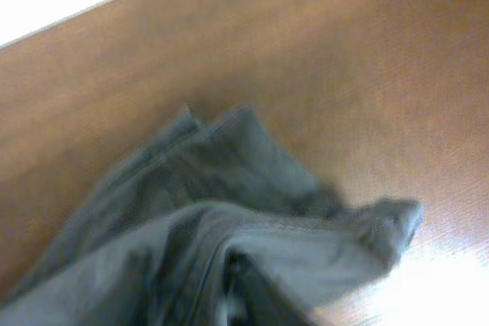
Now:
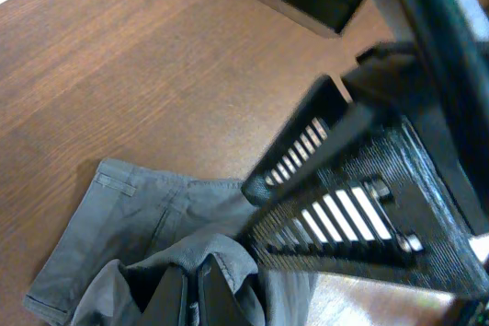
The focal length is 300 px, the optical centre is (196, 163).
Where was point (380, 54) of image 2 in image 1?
moved
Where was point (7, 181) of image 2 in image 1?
[42, 215]
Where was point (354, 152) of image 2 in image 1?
moved
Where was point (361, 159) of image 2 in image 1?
moved
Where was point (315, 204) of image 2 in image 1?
moved
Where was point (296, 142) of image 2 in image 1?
moved
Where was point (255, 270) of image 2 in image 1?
moved
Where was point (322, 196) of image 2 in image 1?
moved
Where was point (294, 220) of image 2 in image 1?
moved
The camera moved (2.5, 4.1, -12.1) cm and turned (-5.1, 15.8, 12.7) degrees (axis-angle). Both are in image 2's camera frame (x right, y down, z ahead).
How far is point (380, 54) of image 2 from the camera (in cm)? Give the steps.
In image 1: it moved, so can't triangulate
Depth by eye ~ 11.4 cm
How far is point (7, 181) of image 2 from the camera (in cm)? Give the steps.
In image 1: (42, 215)
Lens distortion: small
Without the rotation = (42, 215) rotated by (5.1, -15.8, -12.7) degrees = (-61, 244)
Disparity in x = -61 - 7 = -68 px
Pixels from centre = -61 - 196 = -257 px
Depth = (focal length * move right - pixels from centre * move ahead) / disparity = (300 * 2.5 - (-257) * (-12.1)) / (-68) = (750 - 3109.7) / (-68) = -2359.7 / (-68) = 34.7 cm
